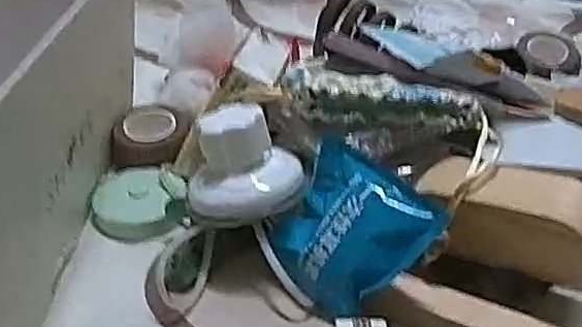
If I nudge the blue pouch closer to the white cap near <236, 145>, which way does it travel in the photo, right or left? Left.
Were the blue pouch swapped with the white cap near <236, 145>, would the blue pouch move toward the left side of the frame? Yes.
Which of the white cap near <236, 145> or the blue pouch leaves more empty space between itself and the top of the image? The blue pouch.
